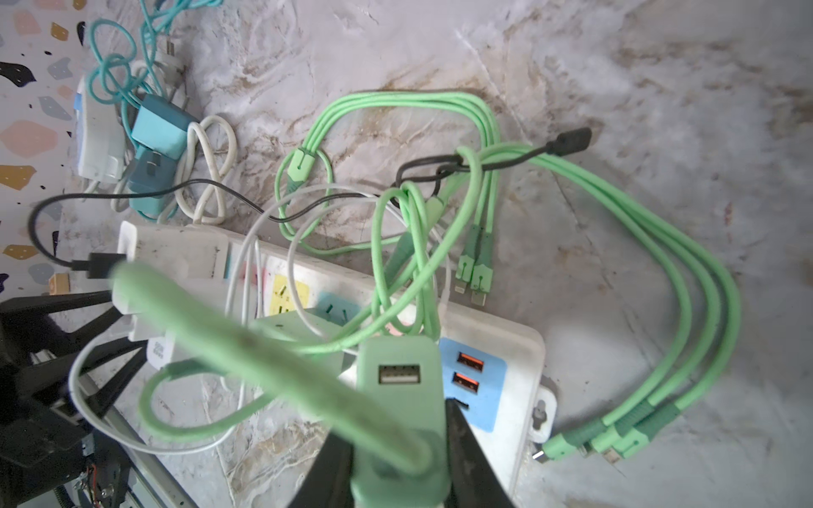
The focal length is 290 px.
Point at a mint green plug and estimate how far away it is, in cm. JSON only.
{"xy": [303, 159], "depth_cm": 21.8}
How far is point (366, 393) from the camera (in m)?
0.079
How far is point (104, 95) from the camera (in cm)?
30.3
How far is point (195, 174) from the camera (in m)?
0.303
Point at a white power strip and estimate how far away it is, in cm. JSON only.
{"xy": [492, 341], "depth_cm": 13.5}
